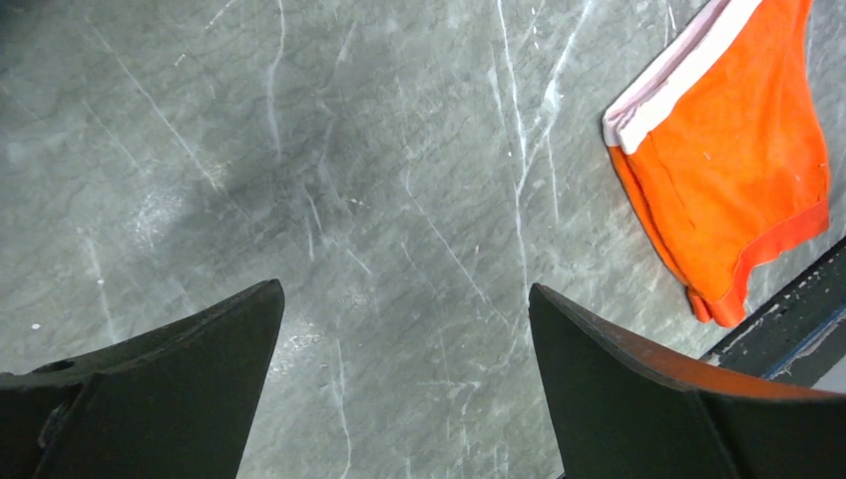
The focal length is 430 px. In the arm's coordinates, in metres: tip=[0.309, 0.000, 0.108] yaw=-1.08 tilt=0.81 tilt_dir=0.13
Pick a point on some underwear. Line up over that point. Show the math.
Underwear: pixel (714, 140)
Going straight down, the gripper lands at: (350, 249)
Offset right in the picture ≈ 0.261 m
Offset up in the picture ≈ 0.070 m
Picture right, in the arm's axes = (cos(yaw), sin(yaw)) = (cos(-1.08), sin(-1.08)) = (0.471, -0.882)
Picture up, in the arm's axes = (-sin(yaw), cos(yaw)) = (0.882, 0.471)
Move = offset right × picture right + offset up × picture up = 0.261 × (0.471, -0.882) + 0.070 × (0.882, 0.471) = (0.185, -0.197) m
New position = tip + move = (0.309, 0.000) + (0.185, -0.197) = (0.494, -0.197) m
Length of the move = √(0.185² + (-0.197)²) = 0.270 m
Lined up before the move (within 0.02 m)? 0.270 ≥ 0.02, so no
